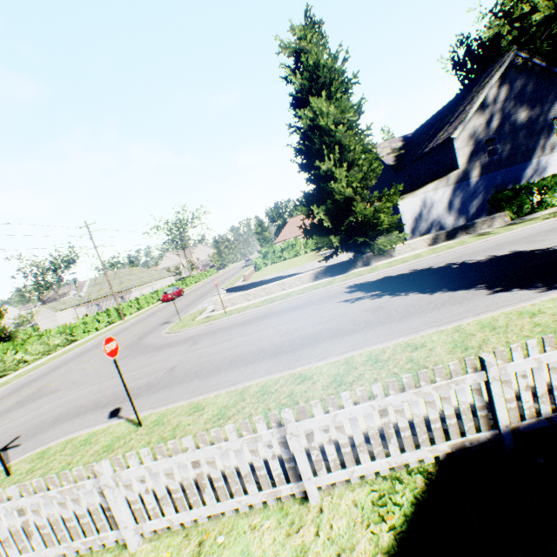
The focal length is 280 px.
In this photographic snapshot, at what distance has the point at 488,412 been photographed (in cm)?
402

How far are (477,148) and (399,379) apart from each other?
2305 centimetres

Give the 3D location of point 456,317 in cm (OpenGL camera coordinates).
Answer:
(479, -104, -750)

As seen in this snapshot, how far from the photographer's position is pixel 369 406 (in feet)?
11.3

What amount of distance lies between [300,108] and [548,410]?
19.8 m

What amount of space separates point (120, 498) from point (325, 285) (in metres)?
13.7

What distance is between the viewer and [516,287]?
26.7ft

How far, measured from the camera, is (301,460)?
3.49 metres

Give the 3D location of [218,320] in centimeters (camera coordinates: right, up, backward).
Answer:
(-350, -244, -1612)

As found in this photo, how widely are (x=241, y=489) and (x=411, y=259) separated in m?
15.3

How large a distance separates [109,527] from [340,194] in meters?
17.1

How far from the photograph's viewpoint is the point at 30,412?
10.5 metres

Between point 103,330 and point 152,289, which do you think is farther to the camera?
point 152,289

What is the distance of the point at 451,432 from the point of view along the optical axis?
3514mm

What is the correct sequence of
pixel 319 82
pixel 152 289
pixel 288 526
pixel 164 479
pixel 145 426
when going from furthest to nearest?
pixel 152 289, pixel 319 82, pixel 145 426, pixel 164 479, pixel 288 526

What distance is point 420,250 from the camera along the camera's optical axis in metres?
18.1

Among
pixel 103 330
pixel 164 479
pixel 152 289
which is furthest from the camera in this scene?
pixel 152 289

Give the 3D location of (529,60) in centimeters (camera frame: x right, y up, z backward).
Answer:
(1769, 1536, -1962)

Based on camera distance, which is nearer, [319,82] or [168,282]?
[319,82]

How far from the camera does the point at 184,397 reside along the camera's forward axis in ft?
25.7

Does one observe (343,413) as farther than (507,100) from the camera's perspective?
No

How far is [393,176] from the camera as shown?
31875 mm

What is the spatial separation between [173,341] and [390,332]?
1119 cm
